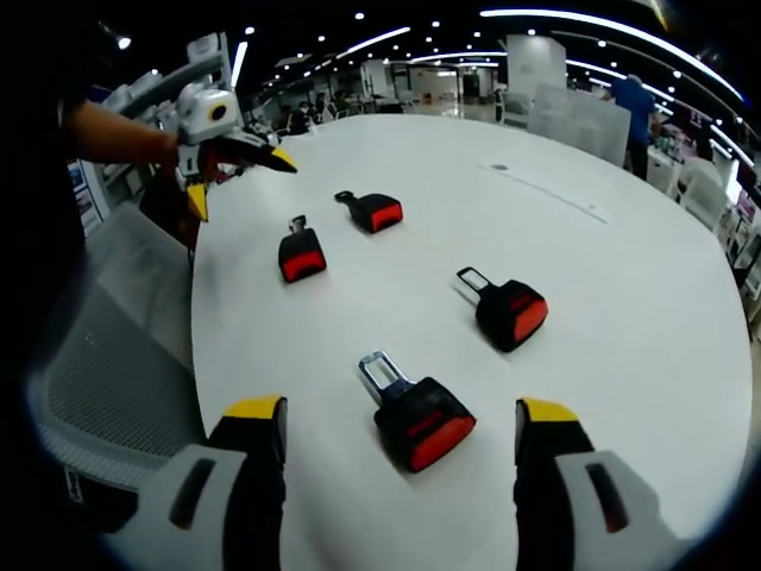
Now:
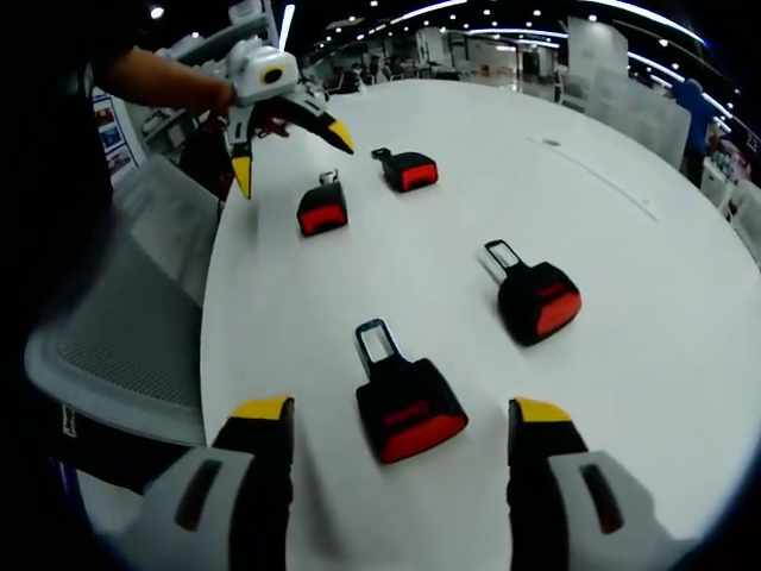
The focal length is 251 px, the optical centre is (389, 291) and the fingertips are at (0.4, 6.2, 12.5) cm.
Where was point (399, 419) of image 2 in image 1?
[421, 428]
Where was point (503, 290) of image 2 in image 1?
[479, 310]
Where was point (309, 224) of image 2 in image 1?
[291, 271]
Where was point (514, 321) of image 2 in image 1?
[493, 334]
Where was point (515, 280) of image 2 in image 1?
[488, 299]
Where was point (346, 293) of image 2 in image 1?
[339, 331]
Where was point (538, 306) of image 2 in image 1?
[512, 318]
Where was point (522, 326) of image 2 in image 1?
[501, 337]
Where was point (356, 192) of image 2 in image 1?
[328, 236]
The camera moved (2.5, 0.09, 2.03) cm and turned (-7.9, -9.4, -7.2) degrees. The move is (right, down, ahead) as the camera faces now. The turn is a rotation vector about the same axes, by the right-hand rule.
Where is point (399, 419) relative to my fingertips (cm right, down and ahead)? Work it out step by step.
Match in image 1: (421, 428)
Lens distortion: noticeable, but triangulation still works here
With the camera's turn undone = (421, 428) rotated by (7.9, 9.4, 7.2) degrees = (446, 394)
Disparity in x = 446 - 399 = 47 px
Pixels from centre = 446 - 389 = 57 px
Depth = (focal length * move right - pixels from centre * move ahead) / disparity = (251 * 2.5 - 57 * 2.03) / 47 = (627.5 - 115.71) / 47 = 511.79 / 47 = 10.9 cm
Right of the camera: about 0.5 cm
Down from the camera: about 6.1 cm
Offset = (right, down, depth) - fingertips = (0.5, 6.1, 10.9) - (0.4, 6.2, 12.5) = (0.1, -0.1, -1.6) cm
Between the fingers? yes
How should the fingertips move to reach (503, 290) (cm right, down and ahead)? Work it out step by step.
Match in image 1: (479, 310)
Lens distortion: too large to triangulate
Depth by eye: about 15.8 cm
Right of the camera: about 7.8 cm
Down from the camera: about 0.0 cm
Offset = (right, down, depth) - fingertips = (7.8, 0.0, 15.8) - (0.4, 6.2, 12.5) = (7.4, -6.2, 3.3) cm
Between the fingers? no
